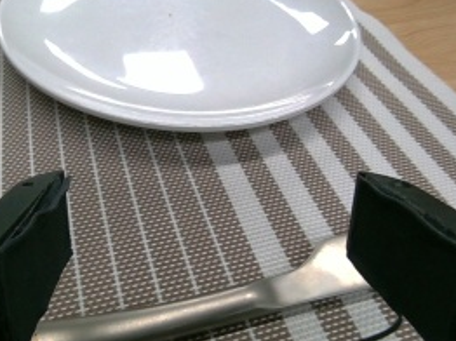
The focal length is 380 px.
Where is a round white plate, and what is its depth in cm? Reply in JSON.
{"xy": [174, 46], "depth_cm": 21.5}
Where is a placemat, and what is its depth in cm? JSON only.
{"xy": [204, 209], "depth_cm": 15.1}
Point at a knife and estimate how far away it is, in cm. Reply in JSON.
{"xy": [72, 340], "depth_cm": 11.3}
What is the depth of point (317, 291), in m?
0.128
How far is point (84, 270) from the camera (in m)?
0.132
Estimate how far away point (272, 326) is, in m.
0.123
